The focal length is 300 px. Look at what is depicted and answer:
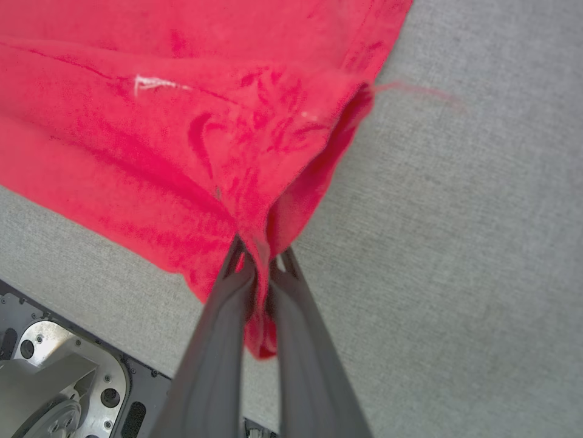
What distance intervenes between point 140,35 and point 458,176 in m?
0.185

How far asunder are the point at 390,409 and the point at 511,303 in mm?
82

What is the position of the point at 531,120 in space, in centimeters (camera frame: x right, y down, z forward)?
(11.7, -4.8, 15.4)

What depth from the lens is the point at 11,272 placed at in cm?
17.8

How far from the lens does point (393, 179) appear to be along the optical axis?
15.5 cm

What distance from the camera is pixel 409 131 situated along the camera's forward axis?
0.505 feet

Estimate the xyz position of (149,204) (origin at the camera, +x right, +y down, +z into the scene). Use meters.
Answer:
(-0.080, -0.008, 0.157)

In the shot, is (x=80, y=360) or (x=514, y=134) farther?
(x=80, y=360)

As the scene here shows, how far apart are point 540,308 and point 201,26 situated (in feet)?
0.744

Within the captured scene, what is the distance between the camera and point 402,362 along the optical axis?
6.36 inches

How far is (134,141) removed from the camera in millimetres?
152

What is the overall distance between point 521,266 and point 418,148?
0.253ft

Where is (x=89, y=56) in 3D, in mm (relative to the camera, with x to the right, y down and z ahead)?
(-112, -91, 149)

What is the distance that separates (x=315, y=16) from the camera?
0.149 metres

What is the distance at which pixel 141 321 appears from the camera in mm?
173

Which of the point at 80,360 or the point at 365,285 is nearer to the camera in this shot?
the point at 365,285

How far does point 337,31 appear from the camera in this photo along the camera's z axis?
0.150 m

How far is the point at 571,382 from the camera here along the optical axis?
0.157 meters

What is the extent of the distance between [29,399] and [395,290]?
403 millimetres
